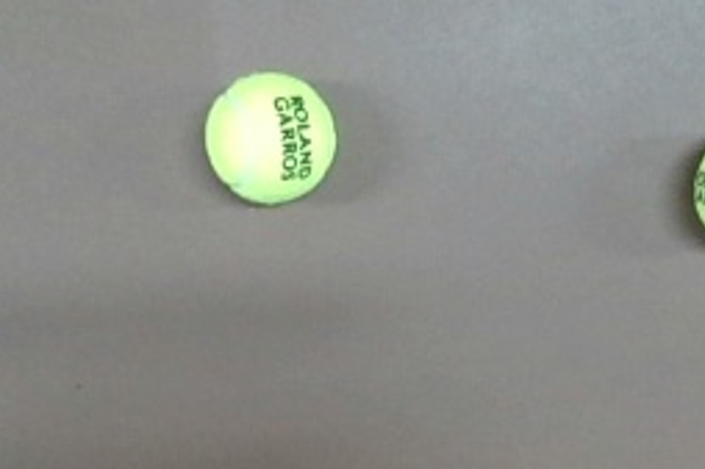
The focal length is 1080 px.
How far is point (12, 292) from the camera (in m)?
0.628
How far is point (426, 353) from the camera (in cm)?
63.7
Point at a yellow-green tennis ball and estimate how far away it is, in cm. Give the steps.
Location: (273, 140)
Opposite edges: (270, 73), (270, 203)
Apparent size = 203 - 73 = 130 px
Real size ≈ 6.7 cm
Depth = focal length · real size / apparent size = 1080 · 6.7 / 130 = 55.7 cm
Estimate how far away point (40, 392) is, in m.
0.643
